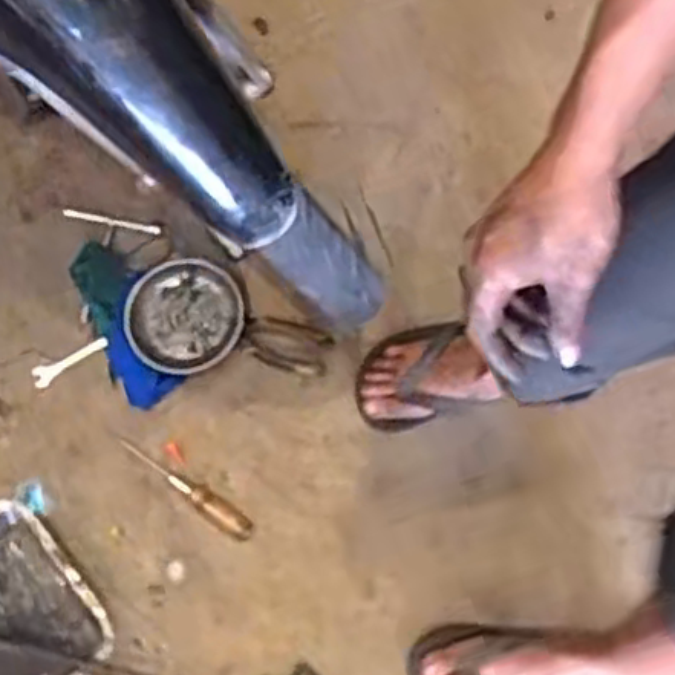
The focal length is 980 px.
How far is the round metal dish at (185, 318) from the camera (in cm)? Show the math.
Edge pixels: (122, 318), (248, 319)
Physical size across the line of sight ≈ 16.0 cm
Size in pixels = √((248 - 122)² + (319 - 318)²) = 126 px
Distance from the camera = focal length × physical size / size in pixels = 980 × 16.0 / 126 = 124.4 cm
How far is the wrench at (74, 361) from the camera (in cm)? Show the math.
Edge pixels: (33, 386), (106, 337)
Physical size across the line of sight ≈ 11.1 cm
Size in pixels = √((106 - 33)² + (386 - 337)²) = 88 px
Distance from the camera = focal length × physical size / size in pixels = 980 × 11.1 / 88 = 123.6 cm
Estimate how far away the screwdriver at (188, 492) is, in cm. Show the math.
Edge pixels: (125, 441), (250, 540)
Physical size across the line of sight ≈ 19.3 cm
Size in pixels = √((250 - 125)² + (540 - 441)²) = 159 px
Distance from the camera = focal length × physical size / size in pixels = 980 × 19.3 / 159 = 119.0 cm
